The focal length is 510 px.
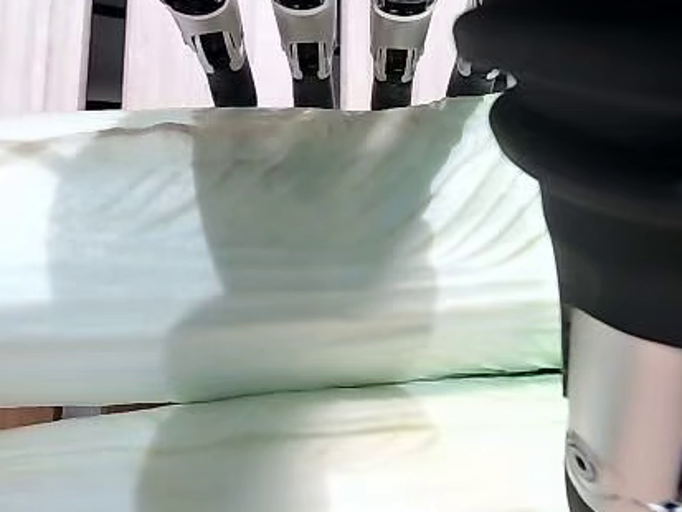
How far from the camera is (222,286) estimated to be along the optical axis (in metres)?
0.101

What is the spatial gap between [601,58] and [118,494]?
0.416 feet

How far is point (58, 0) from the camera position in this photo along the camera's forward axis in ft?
0.530

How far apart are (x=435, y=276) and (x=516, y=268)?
2.1 centimetres

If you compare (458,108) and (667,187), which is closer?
(667,187)

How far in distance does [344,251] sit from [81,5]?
5.04 inches

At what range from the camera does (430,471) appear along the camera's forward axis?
0.102 m

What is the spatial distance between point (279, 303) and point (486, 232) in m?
0.049

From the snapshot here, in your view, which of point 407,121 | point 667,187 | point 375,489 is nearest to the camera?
point 667,187

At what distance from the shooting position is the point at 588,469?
6.9 centimetres

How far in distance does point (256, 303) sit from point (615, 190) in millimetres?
70

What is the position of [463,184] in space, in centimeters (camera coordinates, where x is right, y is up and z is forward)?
(2.9, 1.7, 12.3)

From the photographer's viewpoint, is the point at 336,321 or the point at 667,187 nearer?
the point at 667,187

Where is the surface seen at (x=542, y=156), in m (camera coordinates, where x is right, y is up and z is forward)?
(0.021, 0.011, 0.055)

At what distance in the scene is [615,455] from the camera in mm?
64

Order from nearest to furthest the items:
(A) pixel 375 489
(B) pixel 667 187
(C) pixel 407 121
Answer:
1. (B) pixel 667 187
2. (A) pixel 375 489
3. (C) pixel 407 121

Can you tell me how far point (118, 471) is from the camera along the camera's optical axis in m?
0.120

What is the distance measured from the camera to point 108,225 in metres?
0.102

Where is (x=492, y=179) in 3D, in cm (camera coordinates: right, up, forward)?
(3.7, 1.9, 12.5)

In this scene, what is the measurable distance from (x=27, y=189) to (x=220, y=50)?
6.4 cm

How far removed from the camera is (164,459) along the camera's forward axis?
12.0 centimetres

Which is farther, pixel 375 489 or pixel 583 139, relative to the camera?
pixel 375 489

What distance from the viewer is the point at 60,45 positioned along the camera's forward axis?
162mm
